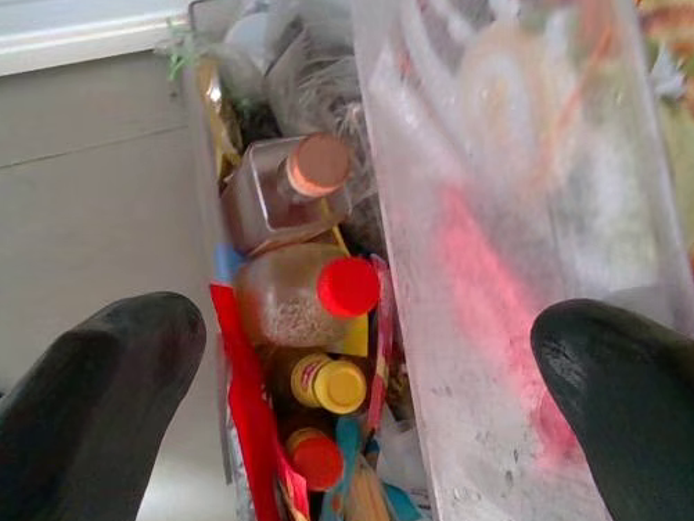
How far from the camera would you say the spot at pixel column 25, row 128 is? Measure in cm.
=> 60
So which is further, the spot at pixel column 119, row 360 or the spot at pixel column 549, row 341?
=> spot at pixel column 549, row 341
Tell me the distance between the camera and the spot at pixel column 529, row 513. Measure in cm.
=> 13
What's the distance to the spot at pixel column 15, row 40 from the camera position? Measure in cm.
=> 54
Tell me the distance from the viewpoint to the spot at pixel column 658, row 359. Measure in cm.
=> 7
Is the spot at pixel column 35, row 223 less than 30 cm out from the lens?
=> No
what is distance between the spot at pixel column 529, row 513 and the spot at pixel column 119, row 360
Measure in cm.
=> 10
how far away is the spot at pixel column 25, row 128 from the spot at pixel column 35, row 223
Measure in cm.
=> 11
